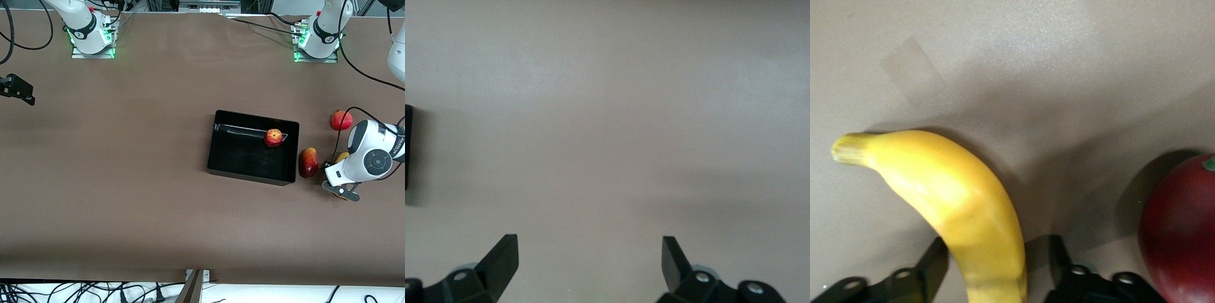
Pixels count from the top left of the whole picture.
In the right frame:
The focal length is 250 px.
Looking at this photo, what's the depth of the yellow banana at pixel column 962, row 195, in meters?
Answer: 0.115
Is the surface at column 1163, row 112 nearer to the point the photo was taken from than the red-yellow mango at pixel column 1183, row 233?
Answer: no
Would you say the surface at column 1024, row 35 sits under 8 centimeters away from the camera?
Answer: no
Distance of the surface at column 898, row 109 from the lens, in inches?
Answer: 5.2
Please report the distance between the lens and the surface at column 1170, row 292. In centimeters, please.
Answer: 10.5
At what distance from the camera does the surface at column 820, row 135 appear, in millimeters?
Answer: 138
